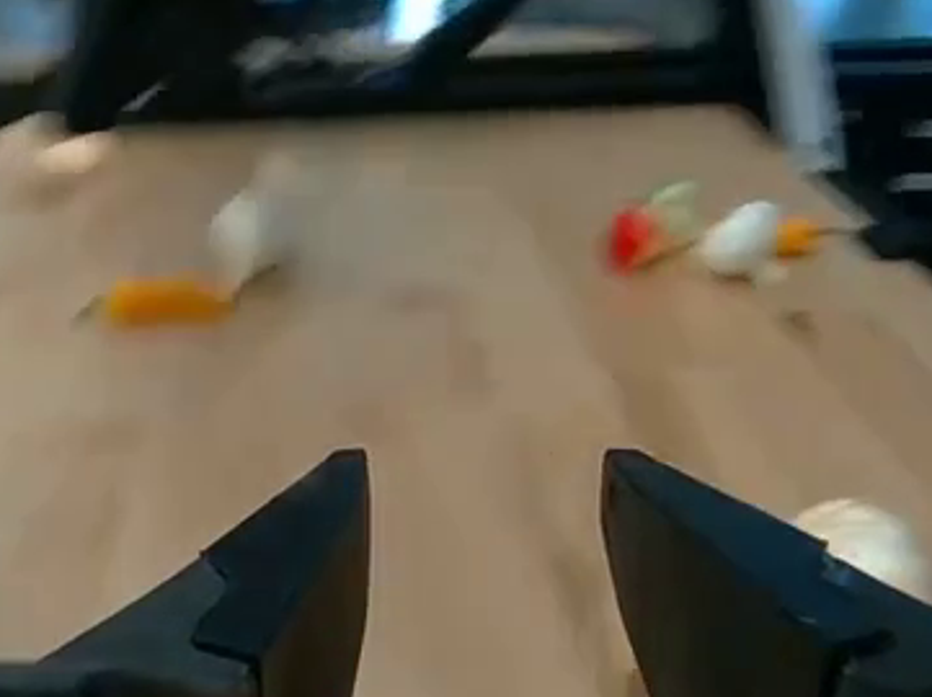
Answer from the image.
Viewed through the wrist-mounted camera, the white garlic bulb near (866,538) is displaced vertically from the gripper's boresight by 0.068 meters down.
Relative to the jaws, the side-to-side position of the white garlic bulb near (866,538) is 0.113 meters to the right.
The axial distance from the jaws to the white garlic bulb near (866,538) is 0.099 meters.
